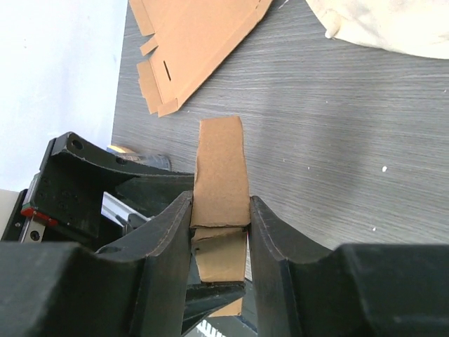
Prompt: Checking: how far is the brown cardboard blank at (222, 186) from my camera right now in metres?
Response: 0.138 m

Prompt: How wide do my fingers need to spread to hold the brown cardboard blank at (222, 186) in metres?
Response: 0.027 m

